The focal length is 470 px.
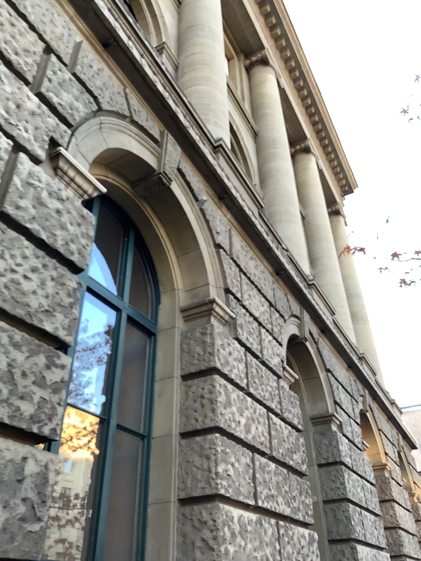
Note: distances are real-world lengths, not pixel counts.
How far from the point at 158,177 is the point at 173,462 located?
257 centimetres

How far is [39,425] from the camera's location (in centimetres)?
223

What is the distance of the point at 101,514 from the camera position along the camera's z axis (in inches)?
125

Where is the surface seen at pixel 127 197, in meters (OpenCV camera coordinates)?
(-0.79, -0.74, 4.50)

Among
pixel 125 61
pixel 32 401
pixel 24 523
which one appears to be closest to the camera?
pixel 24 523

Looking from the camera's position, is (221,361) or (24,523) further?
(221,361)

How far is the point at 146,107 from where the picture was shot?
174 inches

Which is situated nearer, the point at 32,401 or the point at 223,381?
the point at 32,401

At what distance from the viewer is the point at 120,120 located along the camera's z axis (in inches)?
157

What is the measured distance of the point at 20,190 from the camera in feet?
8.38

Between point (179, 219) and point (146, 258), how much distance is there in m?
0.52

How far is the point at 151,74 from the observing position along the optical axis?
14.7 feet

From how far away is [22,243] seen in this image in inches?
97.3

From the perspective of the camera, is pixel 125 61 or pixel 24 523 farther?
pixel 125 61

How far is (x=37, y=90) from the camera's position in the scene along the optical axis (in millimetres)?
3020

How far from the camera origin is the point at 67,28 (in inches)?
142

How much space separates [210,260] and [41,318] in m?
2.66

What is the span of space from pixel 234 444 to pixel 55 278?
2.34 meters

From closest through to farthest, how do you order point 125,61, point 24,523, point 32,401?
1. point 24,523
2. point 32,401
3. point 125,61

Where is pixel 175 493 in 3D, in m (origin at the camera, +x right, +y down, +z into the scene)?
(-0.27, 1.69, 3.65)

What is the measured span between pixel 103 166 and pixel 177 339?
172 centimetres

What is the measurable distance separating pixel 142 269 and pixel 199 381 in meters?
1.28

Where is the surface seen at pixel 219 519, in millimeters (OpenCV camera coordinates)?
(75, 1901, 3650)
